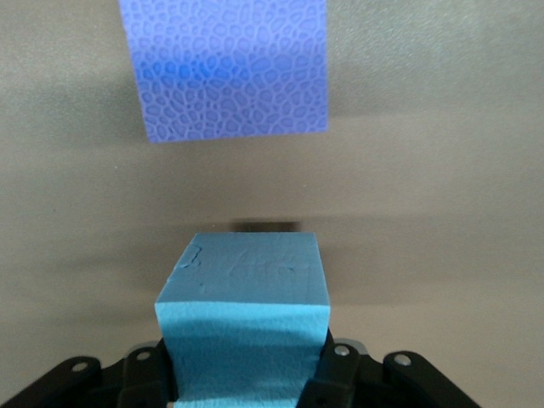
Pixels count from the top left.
Operator: Need the farther of the point at (42, 173) and the blue block @ (245, 319) from the camera.
Robot: The point at (42, 173)
